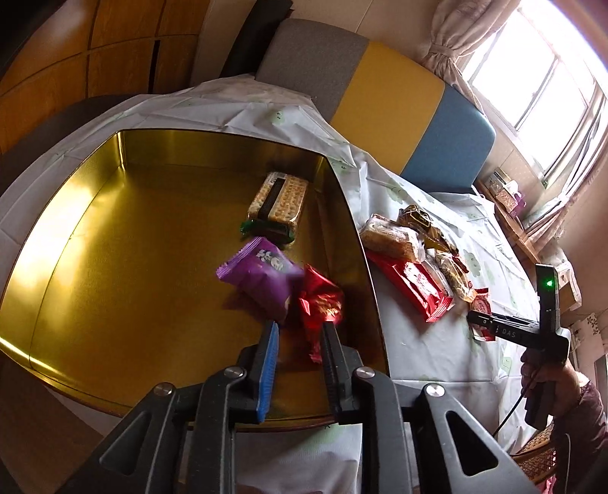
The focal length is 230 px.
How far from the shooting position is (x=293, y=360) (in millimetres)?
164

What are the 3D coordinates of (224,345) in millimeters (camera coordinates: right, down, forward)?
(-53, 58, 155)

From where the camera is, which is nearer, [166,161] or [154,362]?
[154,362]

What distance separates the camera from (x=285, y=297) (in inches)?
6.29

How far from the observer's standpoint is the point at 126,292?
5.86 inches

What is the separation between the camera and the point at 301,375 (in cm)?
15.8

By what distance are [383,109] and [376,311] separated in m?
0.948

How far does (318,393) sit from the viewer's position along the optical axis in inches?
6.00

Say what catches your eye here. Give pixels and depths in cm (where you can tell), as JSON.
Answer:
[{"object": "gold tin box", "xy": [95, 236]}, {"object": "crumpled red foil packet", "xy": [321, 304], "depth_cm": 16.1}, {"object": "cracker pack", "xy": [279, 200], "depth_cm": 22.5}, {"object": "purple packet", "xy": [260, 277], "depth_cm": 15.7}]

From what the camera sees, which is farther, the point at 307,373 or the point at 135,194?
the point at 135,194

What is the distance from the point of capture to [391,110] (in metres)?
0.750

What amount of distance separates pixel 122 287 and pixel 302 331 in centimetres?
15.2

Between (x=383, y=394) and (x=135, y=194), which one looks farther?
(x=135, y=194)

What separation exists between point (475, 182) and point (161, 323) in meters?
1.547

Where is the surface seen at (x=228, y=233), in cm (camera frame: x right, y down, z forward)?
(-6.7, -3.1, 21.4)

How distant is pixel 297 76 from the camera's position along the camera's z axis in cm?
71.5

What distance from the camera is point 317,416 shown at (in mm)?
139

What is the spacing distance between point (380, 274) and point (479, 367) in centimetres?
20.4
